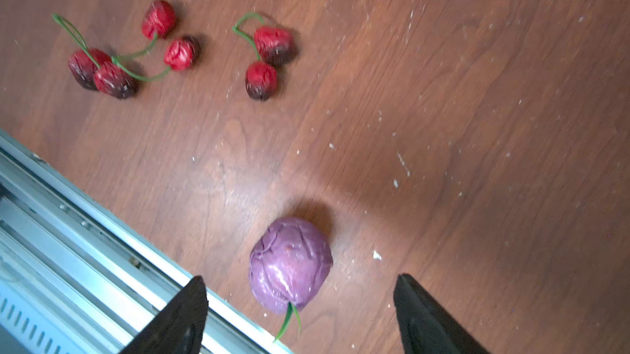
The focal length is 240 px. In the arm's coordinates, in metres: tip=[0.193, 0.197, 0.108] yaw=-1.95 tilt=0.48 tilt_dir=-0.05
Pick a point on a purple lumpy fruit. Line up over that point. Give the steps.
Purple lumpy fruit: pixel (291, 260)
Spot straight below the gripper: (317, 226)
Error right in the image ≈ -0.014 m
Error up in the image ≈ -0.015 m
Image right, in the arm's axes = (cos(yaw), sin(yaw)) = (cos(-1.95), sin(-1.95)) = (-0.370, -0.929)
Image up, in the arm's axes = (-sin(yaw), cos(yaw)) = (0.929, -0.370)
Move = error right · image right + error up · image up = -0.014 · (-0.370, -0.929) + (-0.015) · (0.929, -0.370) = (-0.009, 0.019) m
Goal = tip + move = (0.193, 0.197) + (-0.009, 0.019) = (0.184, 0.216) m
Length of the move = √((-0.009)² + 0.019²) = 0.021 m
Already lined up (within 0.02 m)? 0.021 ≥ 0.02, so no
